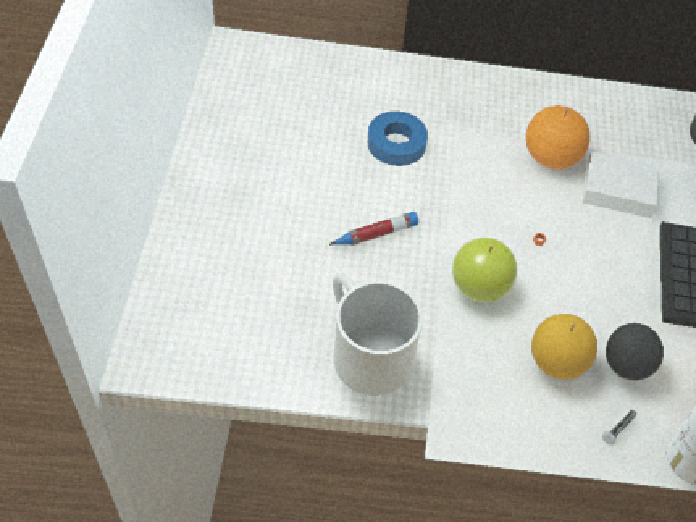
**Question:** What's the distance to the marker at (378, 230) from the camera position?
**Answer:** 39.5 inches

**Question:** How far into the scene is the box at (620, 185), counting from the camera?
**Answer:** 41.1 inches

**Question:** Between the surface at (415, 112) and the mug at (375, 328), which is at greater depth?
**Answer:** the surface at (415, 112)

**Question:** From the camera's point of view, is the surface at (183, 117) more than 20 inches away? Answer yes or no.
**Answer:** yes

